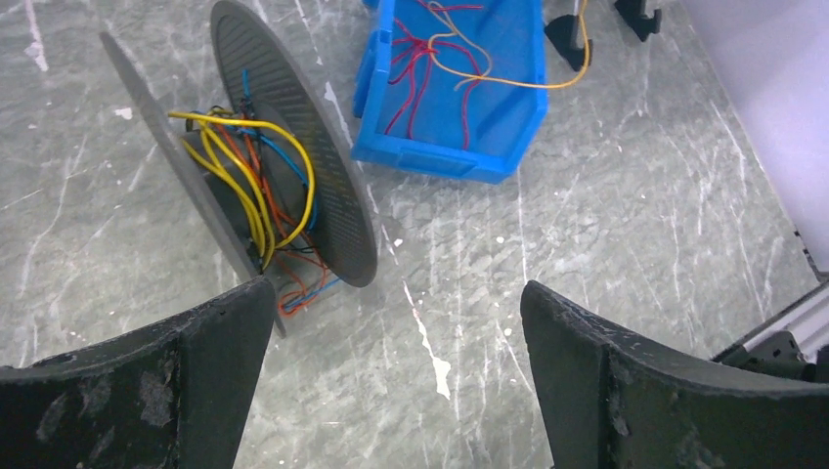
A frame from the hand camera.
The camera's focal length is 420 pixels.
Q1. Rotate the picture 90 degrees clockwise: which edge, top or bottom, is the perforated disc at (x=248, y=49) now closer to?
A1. top

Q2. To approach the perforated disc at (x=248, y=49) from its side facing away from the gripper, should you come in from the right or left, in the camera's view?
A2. left

